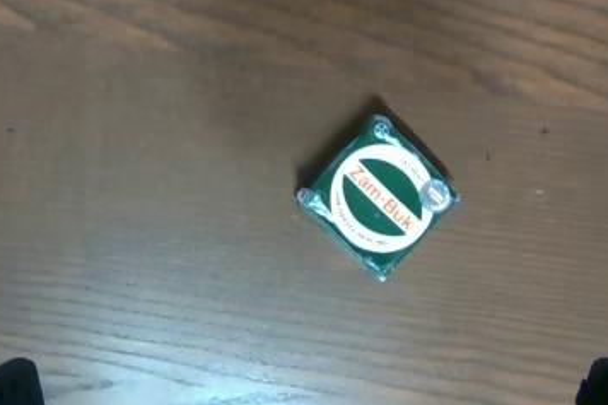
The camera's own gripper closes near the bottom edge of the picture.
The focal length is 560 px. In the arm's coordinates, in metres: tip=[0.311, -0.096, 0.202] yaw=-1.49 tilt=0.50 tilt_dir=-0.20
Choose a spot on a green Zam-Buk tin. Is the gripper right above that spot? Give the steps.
Green Zam-Buk tin: pixel (381, 195)
Where the gripper would land: (249, 265)
Gap right in the image: about 0.067 m
Gap up in the image: about 0.039 m
Image right, in the arm's axes = (cos(yaw), sin(yaw)) = (cos(-1.49), sin(-1.49)) = (0.081, -0.997)
Image up, in the arm's axes = (-sin(yaw), cos(yaw)) = (0.997, 0.081)
Move = gap right * image right + gap up * image up = 0.067 * (0.081, -0.997) + 0.039 * (0.997, 0.081) = (0.044, -0.064) m
Target = tip + move = (0.311, -0.096) + (0.044, -0.064) = (0.355, -0.160) m
Length of the move = sqrt(0.044^2 + (-0.064)^2) = 0.078 m
Lined up (within 0.02 m)? 0.078 >= 0.02, so no
